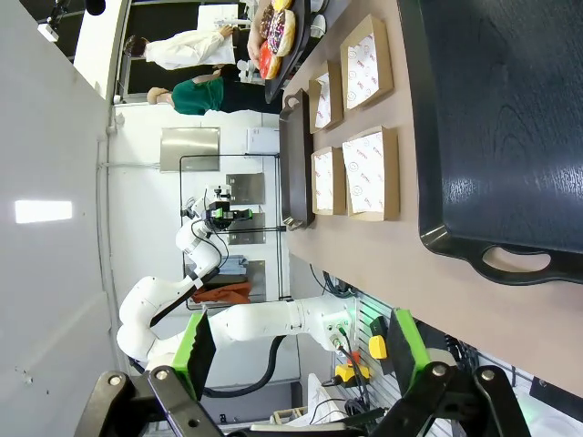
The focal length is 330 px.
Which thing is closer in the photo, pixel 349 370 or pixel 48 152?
pixel 349 370

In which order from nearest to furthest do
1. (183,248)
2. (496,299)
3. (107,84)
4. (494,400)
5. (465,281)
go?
(494,400)
(496,299)
(465,281)
(183,248)
(107,84)

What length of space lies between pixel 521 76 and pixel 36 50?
9.853 ft

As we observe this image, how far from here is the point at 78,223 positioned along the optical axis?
2.864 m

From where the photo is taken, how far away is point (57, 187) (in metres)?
2.422

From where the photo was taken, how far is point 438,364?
0.301 feet

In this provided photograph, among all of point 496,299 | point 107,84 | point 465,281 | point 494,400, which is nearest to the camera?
point 494,400

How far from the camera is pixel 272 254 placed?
4.227 m

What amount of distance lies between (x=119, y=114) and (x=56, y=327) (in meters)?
2.812

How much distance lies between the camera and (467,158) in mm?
329

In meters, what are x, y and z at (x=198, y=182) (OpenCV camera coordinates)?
(-1.233, -0.550, 4.023)

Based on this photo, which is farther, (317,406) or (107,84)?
(107,84)

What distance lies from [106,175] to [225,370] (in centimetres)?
294.8

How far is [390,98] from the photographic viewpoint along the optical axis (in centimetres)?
48.1

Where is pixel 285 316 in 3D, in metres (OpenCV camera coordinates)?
(-0.031, 0.272, 0.971)

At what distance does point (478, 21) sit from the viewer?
27.5cm

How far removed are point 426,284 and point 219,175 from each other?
3907mm

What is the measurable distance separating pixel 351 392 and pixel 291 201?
2.058ft

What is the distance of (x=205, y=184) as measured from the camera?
4.047m

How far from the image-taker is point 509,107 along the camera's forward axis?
261mm

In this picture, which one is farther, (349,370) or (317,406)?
(317,406)

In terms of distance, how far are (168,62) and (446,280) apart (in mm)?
2308

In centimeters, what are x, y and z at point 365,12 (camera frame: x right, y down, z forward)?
(13.0, -39.9, 51.9)
